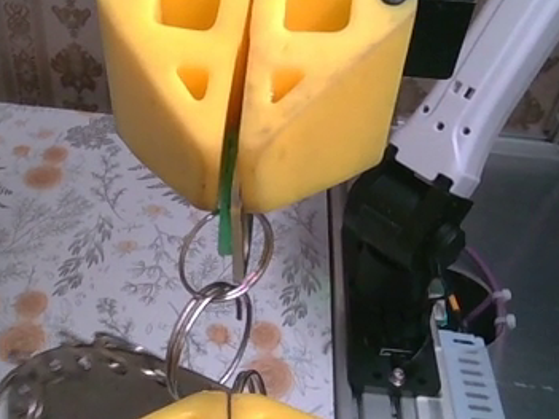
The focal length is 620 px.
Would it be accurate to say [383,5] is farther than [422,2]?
No

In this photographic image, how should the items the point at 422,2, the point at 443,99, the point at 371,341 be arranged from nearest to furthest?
the point at 422,2
the point at 443,99
the point at 371,341

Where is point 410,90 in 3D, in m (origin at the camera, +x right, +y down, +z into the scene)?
(0.159, -0.148, 0.781)

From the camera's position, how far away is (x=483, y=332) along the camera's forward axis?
563 mm

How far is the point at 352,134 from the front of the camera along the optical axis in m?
0.10

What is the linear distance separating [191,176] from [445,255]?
40.1 centimetres

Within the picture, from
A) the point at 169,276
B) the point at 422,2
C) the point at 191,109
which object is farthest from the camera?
the point at 169,276

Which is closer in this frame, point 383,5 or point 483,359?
point 383,5

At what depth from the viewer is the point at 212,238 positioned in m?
0.61

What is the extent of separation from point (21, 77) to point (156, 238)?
1.186ft

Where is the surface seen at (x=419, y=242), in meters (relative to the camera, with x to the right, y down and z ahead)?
(0.099, 0.024, 0.458)

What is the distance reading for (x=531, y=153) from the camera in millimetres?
783

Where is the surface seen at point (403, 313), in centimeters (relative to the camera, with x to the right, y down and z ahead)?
(10.2, 8.6, 53.3)

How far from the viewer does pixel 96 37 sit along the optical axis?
2.470 ft

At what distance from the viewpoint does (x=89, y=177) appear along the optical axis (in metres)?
0.66

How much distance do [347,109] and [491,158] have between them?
2.324 feet

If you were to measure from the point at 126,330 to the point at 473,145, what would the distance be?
0.31 metres

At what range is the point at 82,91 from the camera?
79.9 cm

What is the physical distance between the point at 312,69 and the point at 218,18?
0.02 meters

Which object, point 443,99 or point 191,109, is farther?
point 443,99

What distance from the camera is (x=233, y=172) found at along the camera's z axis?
0.09m

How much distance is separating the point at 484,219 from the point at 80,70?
52.3 cm

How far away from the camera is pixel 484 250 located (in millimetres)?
640
